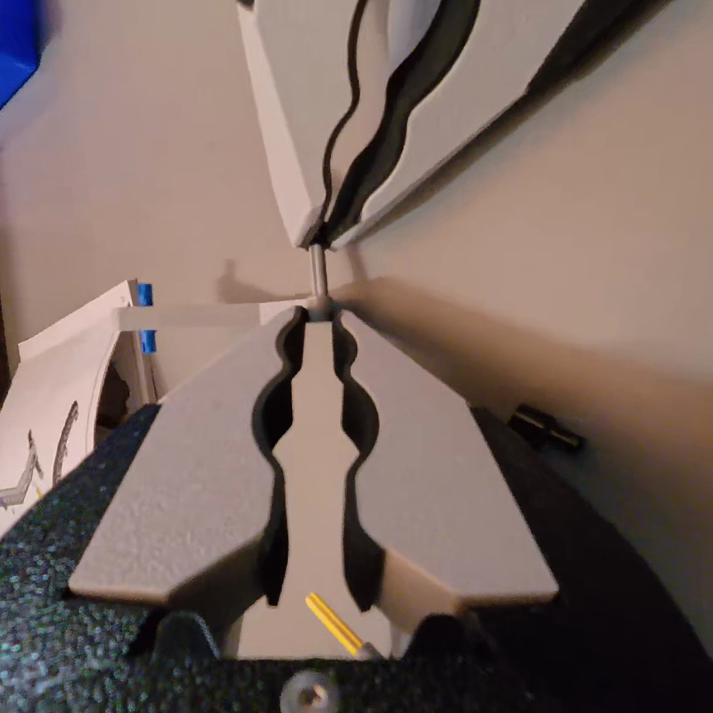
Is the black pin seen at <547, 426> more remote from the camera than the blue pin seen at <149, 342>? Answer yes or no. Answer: No
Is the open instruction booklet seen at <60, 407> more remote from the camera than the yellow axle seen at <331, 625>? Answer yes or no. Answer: Yes
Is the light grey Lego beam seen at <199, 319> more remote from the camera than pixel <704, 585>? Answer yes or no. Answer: Yes
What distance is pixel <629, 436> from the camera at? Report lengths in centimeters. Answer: 11.7
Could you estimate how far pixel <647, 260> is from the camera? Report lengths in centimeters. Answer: 11.4
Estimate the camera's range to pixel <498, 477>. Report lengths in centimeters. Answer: 8.3
